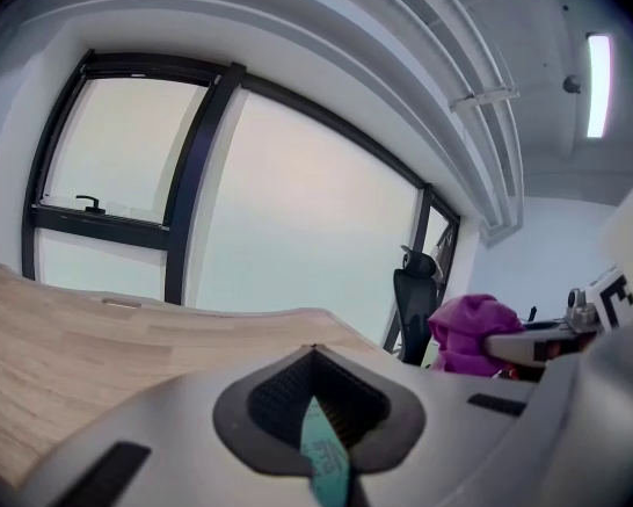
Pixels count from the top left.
farther from viewpoint the surface at x=279, y=283 vs the surface at x=366, y=320 = surface at x=366, y=320
sensor-to-surface at x=275, y=179 distance (inches) = 33.9
the surface at x=356, y=147 depth (from camera) (inches) = 42.1
the surface at x=430, y=159 camera distance (inches) = 41.9
